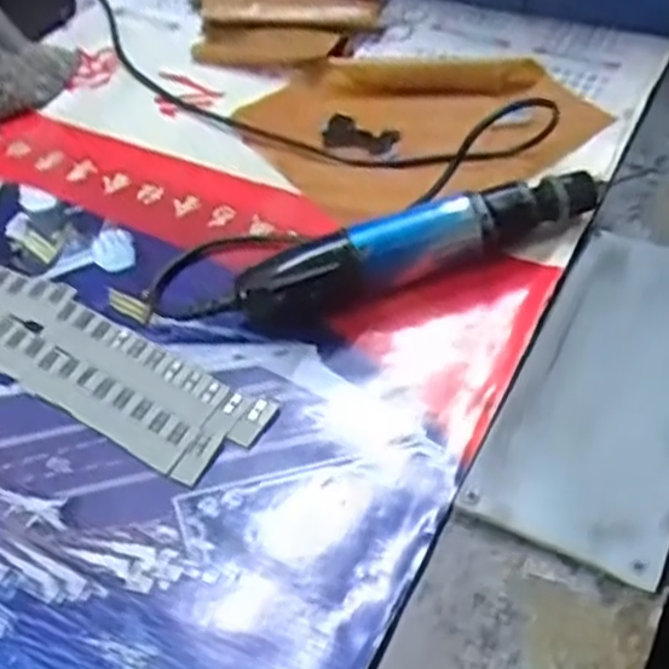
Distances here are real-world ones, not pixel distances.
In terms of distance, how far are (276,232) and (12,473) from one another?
204 mm

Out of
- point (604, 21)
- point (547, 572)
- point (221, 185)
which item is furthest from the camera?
point (604, 21)

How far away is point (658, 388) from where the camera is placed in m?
0.417

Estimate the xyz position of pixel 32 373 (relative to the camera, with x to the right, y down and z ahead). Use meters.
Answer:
(-0.164, 0.021, 0.467)

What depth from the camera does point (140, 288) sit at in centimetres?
50.2

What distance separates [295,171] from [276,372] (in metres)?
0.168

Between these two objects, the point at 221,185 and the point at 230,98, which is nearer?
the point at 221,185

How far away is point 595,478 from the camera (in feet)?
1.260

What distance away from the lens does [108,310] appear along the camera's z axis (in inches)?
19.39

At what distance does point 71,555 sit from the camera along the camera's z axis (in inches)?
15.72

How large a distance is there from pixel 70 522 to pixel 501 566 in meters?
0.206

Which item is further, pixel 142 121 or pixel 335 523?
pixel 142 121

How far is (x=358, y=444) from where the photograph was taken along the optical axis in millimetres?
418

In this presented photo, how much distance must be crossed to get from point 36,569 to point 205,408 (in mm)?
110

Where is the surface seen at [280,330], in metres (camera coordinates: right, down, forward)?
(-0.030, -0.002, 0.468)

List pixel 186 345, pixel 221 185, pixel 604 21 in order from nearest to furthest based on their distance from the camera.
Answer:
pixel 186 345 → pixel 221 185 → pixel 604 21

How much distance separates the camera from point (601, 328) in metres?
0.442

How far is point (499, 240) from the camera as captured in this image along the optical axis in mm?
472

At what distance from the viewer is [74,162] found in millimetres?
588

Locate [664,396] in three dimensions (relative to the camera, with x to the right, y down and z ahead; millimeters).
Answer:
(165, 31, 414)

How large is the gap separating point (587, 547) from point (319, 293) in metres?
0.185

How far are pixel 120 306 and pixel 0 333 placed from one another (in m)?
0.069

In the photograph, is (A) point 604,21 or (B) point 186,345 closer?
(B) point 186,345
